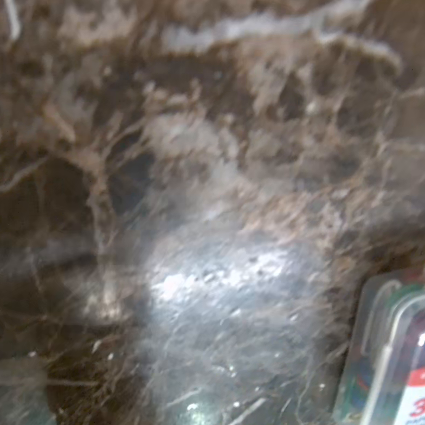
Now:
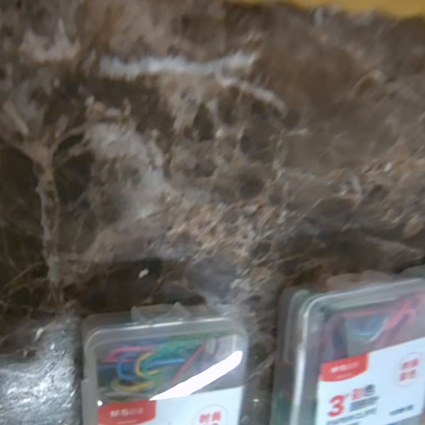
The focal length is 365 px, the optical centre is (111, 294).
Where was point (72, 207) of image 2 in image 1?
[129, 217]
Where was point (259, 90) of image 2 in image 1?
[370, 44]
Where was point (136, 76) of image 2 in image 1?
[208, 47]
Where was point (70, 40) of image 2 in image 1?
[124, 10]
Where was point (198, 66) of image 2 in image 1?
[291, 22]
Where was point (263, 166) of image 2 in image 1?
[363, 141]
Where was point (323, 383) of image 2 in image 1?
[409, 388]
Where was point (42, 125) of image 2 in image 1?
[92, 126]
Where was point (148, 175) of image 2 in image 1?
[219, 169]
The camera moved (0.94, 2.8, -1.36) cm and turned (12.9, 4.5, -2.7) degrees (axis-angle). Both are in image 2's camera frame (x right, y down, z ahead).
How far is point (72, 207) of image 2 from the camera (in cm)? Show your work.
In image 1: (129, 217)
Lens distortion: small, but non-square pixels can throw off triangulation
Depth by eye ≈ 11.2 cm
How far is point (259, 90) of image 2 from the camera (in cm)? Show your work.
In image 1: (370, 44)
Lens distortion: small, but non-square pixels can throw off triangulation
Depth by eye ≈ 11.3 cm
